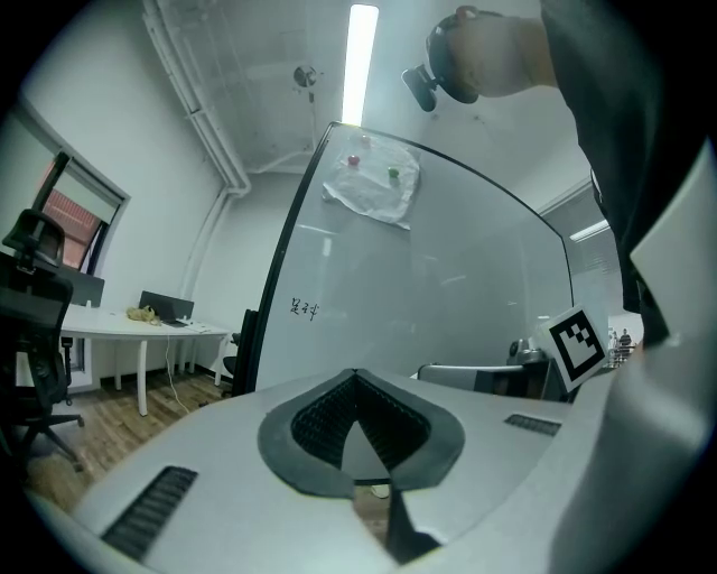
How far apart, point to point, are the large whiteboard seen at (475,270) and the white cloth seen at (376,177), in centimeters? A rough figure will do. Close to 33 cm.
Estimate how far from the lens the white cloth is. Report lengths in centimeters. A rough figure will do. 36 cm, roughly.
